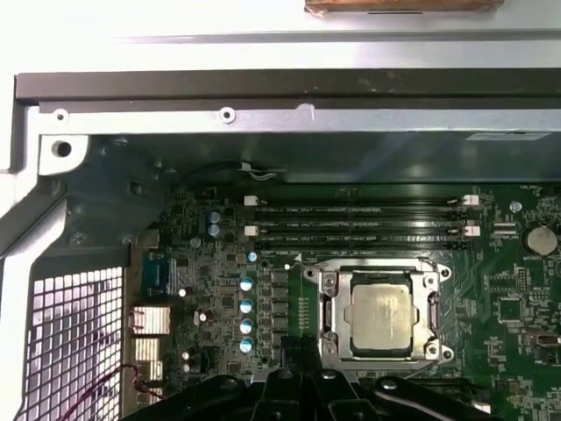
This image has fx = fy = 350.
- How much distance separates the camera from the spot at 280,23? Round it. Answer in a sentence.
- Measured from the camera, the spot at 280,23 is 28 cm away.
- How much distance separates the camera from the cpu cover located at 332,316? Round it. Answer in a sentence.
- Measured from the camera, the cpu cover located at 332,316 is 24 cm away.
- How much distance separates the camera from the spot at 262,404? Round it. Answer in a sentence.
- Measured from the camera, the spot at 262,404 is 9 cm away.
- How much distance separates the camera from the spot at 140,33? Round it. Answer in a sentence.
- Measured from the camera, the spot at 140,33 is 28 cm away.
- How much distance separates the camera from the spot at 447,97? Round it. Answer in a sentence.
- Measured from the camera, the spot at 447,97 is 10 cm away.
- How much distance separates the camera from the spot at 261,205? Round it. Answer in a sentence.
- Measured from the camera, the spot at 261,205 is 25 cm away.
